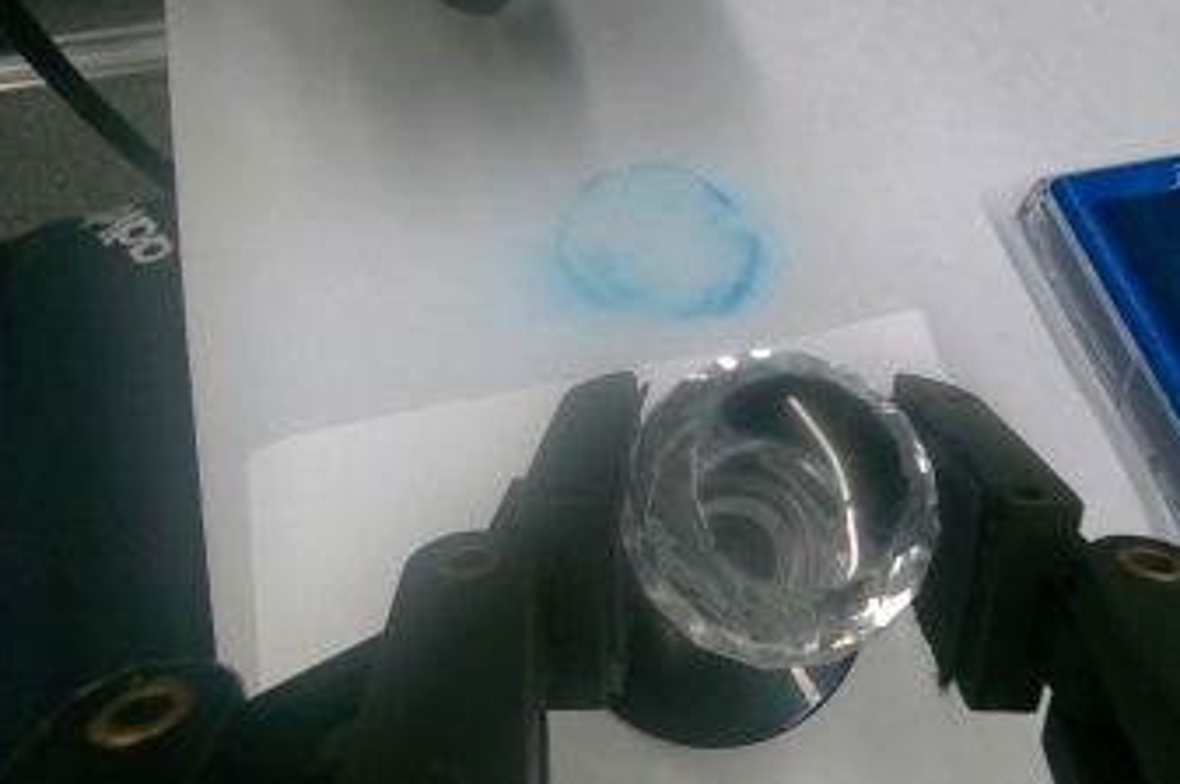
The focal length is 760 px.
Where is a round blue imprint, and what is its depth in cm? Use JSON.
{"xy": [660, 243], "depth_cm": 18.4}
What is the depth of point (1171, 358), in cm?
16.7
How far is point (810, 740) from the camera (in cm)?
14.2
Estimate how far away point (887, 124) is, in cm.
20.6
